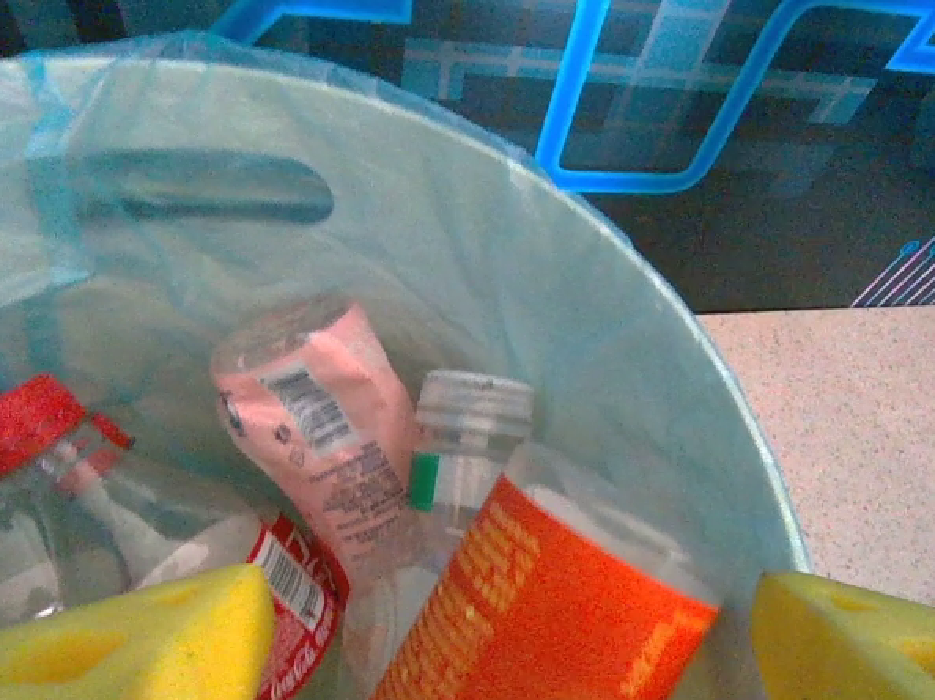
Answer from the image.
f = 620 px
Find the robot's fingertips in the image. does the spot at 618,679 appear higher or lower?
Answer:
lower
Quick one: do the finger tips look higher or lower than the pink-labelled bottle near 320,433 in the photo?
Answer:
lower
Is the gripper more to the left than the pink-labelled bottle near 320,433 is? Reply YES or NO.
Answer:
NO
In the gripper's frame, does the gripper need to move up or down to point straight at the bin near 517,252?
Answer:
up
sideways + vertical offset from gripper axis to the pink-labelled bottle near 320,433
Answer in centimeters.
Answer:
6.5 left and 4.0 down
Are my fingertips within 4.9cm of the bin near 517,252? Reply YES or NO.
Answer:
NO
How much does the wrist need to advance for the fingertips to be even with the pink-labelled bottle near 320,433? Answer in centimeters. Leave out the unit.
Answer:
11.0
